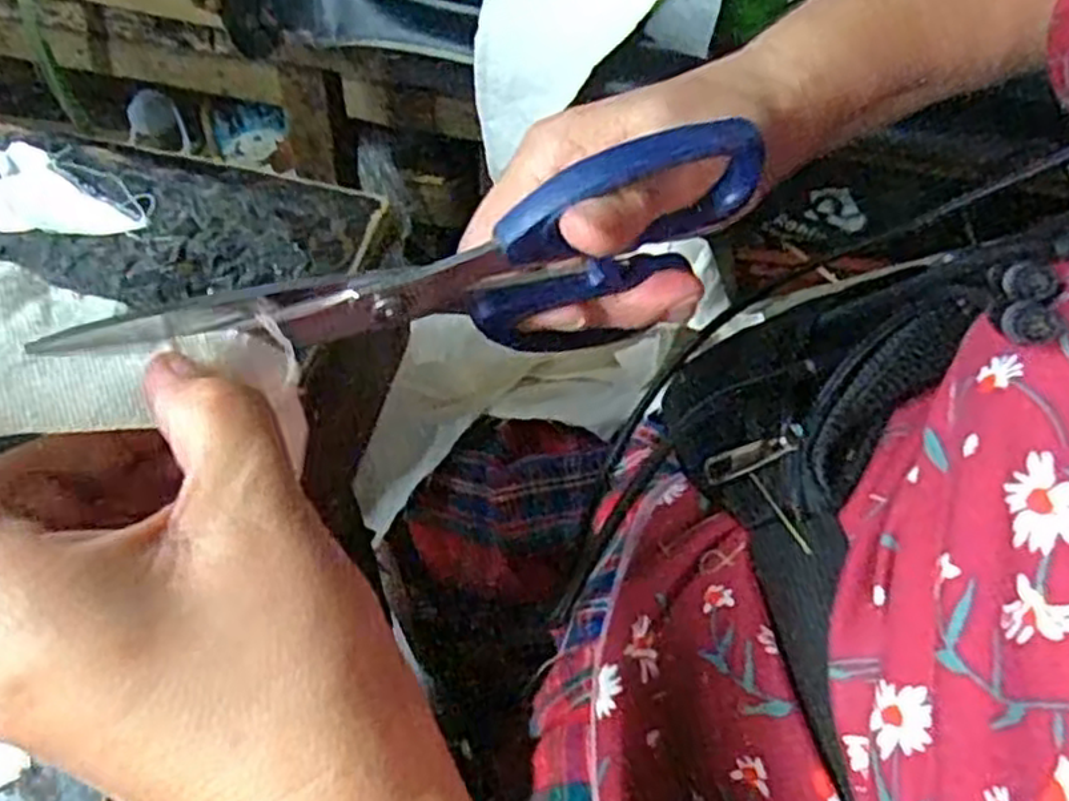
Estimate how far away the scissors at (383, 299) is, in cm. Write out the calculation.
Opposite edges: (45, 356), (750, 121)
True size across the line of sight: about 20.2 cm
Size in the image = sqrt((750 - 45)^2 + (356 - 121)^2) = 743 px
Focal length: about 870 px
Distance from the camera = focal length * true size / size in the image = 870 * 20.2 / 743 = 23.7 cm
